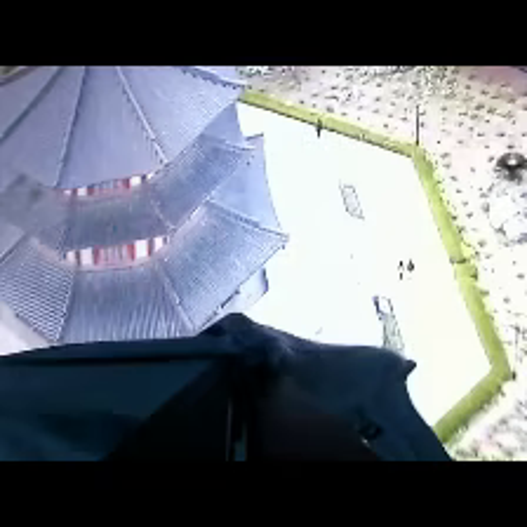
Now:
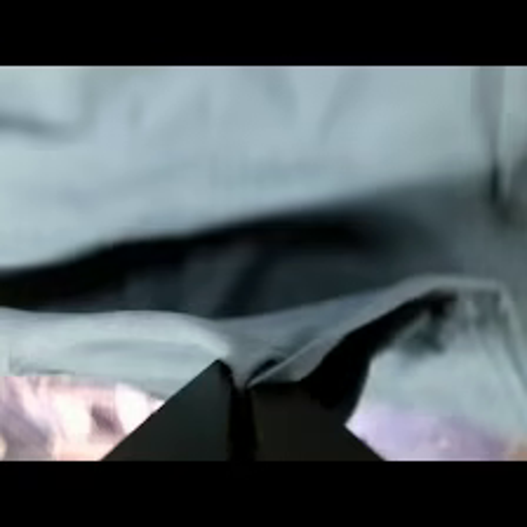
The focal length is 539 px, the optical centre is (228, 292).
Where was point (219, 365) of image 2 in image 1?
on the gripper
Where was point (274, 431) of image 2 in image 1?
on the gripper
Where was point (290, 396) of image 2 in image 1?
on the gripper
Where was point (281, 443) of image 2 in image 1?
on the gripper
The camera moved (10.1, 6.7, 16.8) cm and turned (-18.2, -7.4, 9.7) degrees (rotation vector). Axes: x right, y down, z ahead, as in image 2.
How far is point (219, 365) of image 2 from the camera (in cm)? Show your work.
In image 1: it moves with the camera, so can't triangulate
Depth by eye ≈ 14.9 cm
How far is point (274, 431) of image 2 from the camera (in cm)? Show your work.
In image 1: it moves with the camera, so can't triangulate
Depth by eye ≈ 11.2 cm
